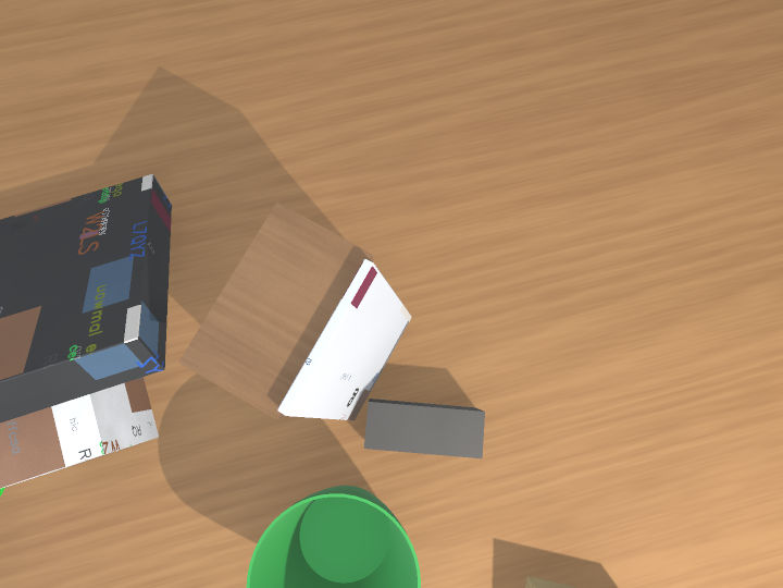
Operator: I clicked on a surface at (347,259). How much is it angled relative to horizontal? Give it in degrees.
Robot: 0
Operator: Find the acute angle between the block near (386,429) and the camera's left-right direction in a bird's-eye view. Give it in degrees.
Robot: 5
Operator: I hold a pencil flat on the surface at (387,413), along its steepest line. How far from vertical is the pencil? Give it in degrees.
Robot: 90
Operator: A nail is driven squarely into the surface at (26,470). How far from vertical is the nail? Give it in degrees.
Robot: 0
